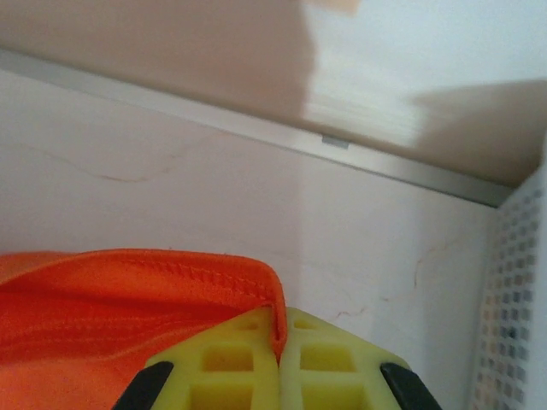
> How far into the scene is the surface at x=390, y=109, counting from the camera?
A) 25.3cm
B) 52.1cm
A
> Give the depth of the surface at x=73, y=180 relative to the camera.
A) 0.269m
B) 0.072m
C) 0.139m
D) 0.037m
A
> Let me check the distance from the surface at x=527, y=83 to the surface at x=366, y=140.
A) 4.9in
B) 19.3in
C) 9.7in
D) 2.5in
A
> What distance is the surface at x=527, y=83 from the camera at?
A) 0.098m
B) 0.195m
B
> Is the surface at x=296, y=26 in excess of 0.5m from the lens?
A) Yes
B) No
B
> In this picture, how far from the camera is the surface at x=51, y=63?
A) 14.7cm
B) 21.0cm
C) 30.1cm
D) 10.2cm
C
